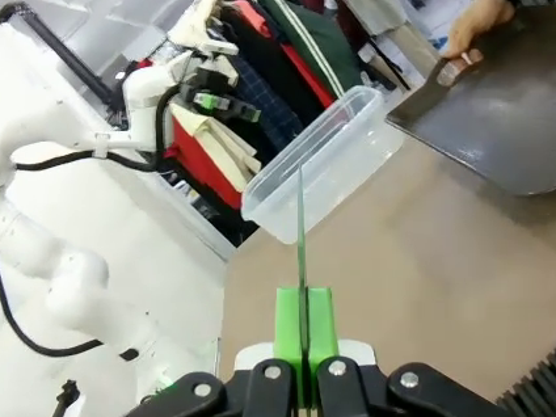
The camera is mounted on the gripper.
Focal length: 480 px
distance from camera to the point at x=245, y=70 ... 1.86m
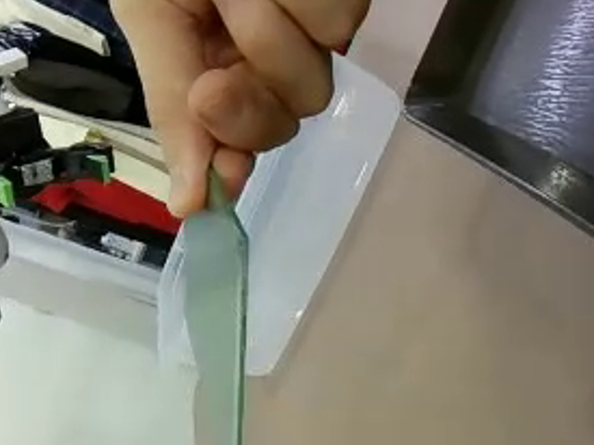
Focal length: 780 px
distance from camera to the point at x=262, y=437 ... 0.68m
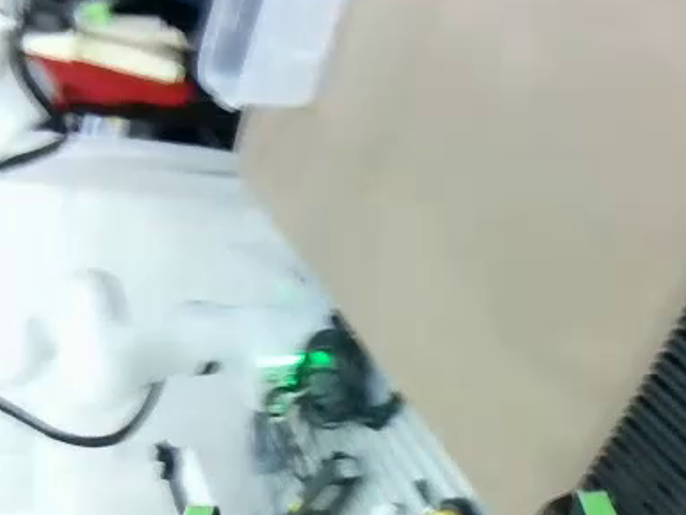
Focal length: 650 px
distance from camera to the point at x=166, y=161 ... 2.20m
